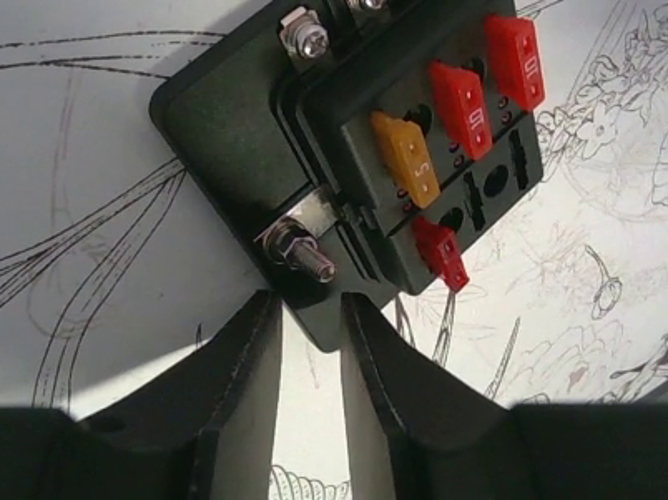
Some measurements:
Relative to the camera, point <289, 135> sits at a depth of 4.9 inches.
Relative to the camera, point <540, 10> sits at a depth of 6.4 inches.
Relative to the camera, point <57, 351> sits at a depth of 4.9 inches.
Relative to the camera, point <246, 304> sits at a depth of 5.5 inches.
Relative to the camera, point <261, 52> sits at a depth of 4.5 inches.
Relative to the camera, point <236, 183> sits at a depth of 4.9 inches.
